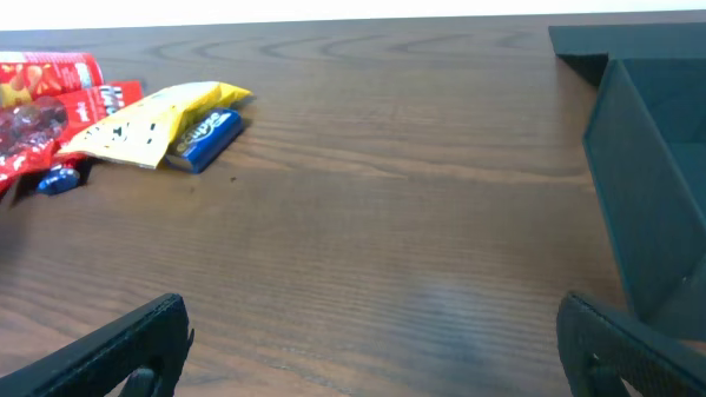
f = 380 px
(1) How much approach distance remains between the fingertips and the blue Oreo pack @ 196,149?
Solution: About 26.6 cm.
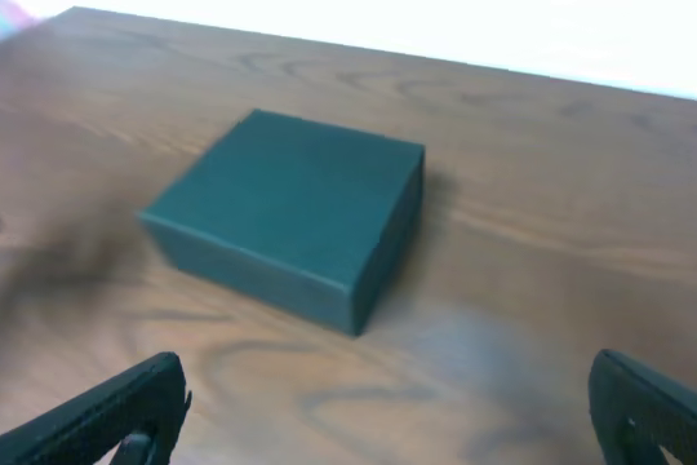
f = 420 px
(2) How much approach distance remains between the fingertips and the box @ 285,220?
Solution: About 24.6 cm.
